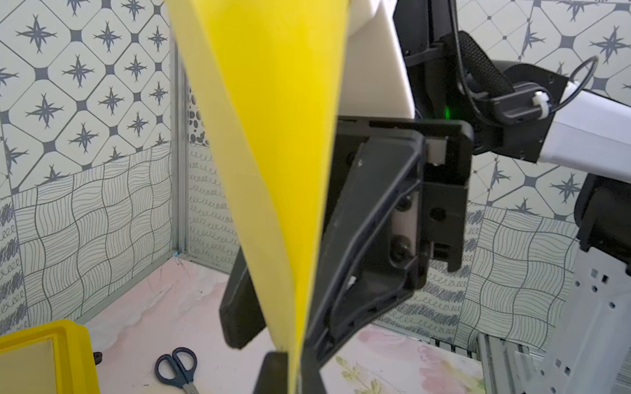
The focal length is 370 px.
**Which one's further back, the spot at pixel (576, 0) or the spot at pixel (432, 332)?**
the spot at pixel (432, 332)

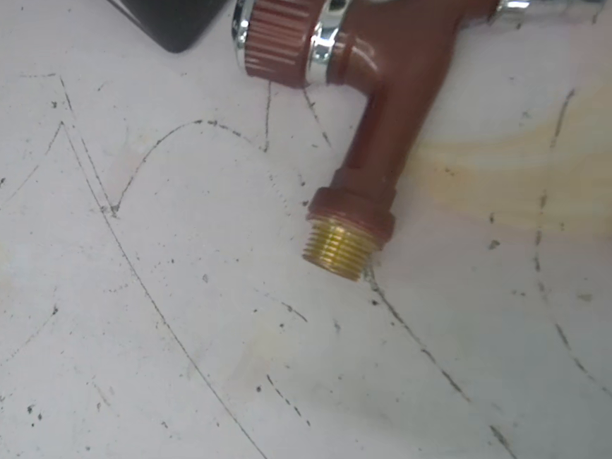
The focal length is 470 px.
**Which one's further back, the spot at pixel (277, 212) or the spot at pixel (608, 399)?**
the spot at pixel (277, 212)

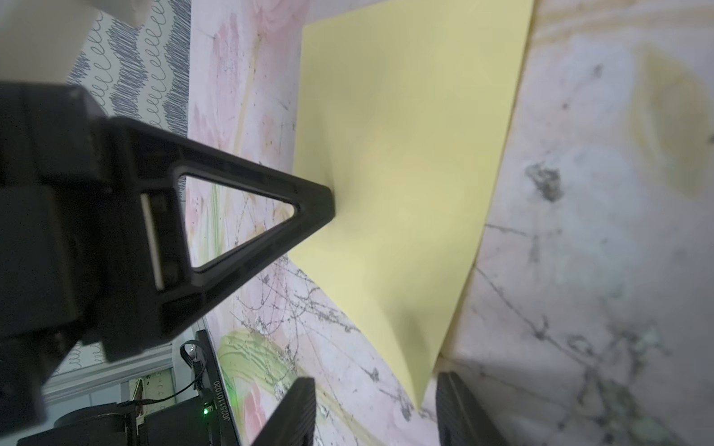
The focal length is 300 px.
**Which one's further back, the spot at pixel (601, 166) or the spot at pixel (144, 119)?**
the spot at pixel (144, 119)

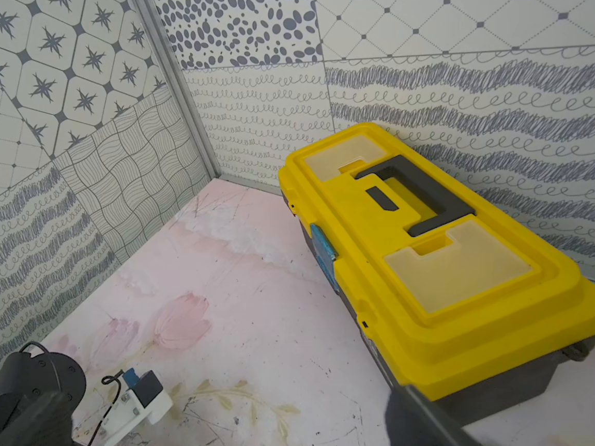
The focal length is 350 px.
**Which one's further back, the spot at pixel (67, 237) or the spot at pixel (478, 156)?**
the spot at pixel (67, 237)

